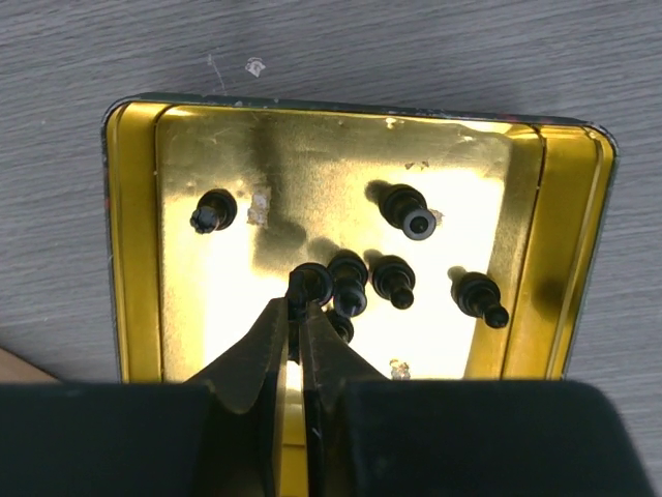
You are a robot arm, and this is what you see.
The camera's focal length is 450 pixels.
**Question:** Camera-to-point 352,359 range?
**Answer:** 9.2 centimetres.

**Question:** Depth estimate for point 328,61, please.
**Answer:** 19.1 centimetres.

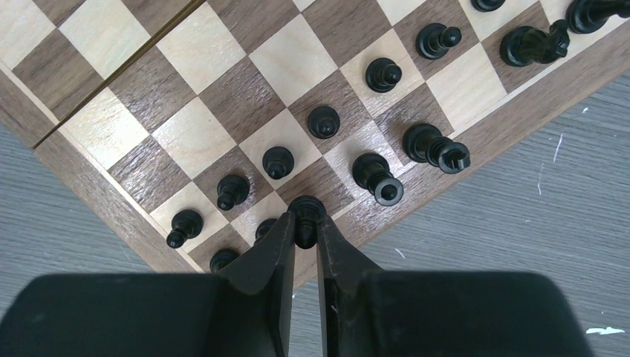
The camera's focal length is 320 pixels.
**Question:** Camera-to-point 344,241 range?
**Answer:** 10.7 centimetres.

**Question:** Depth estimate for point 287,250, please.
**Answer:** 10.4 centimetres.

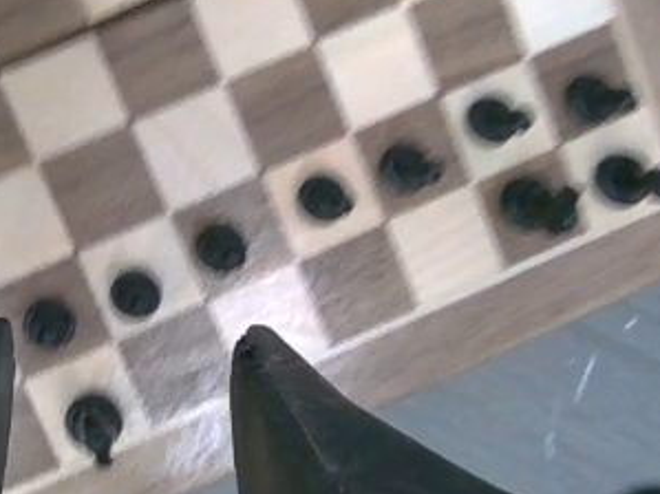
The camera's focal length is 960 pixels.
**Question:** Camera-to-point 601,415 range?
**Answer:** 36.6 centimetres.

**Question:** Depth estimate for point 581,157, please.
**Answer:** 32.3 centimetres.

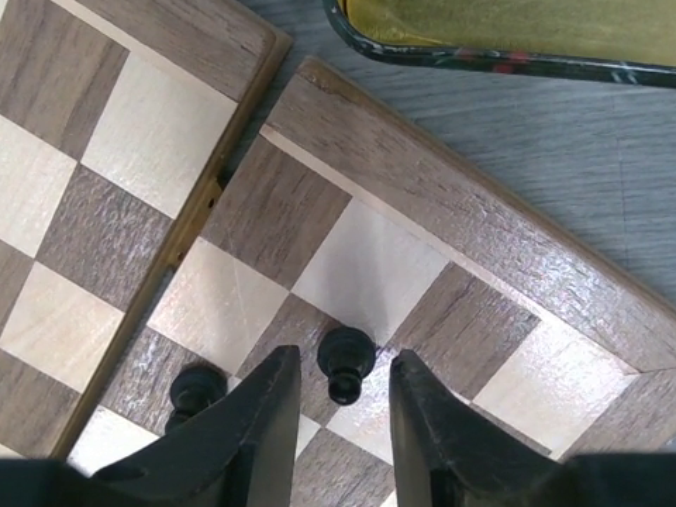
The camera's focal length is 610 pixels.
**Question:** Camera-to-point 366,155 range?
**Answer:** 15.0 centimetres.

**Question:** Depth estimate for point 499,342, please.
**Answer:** 16.3 centimetres.

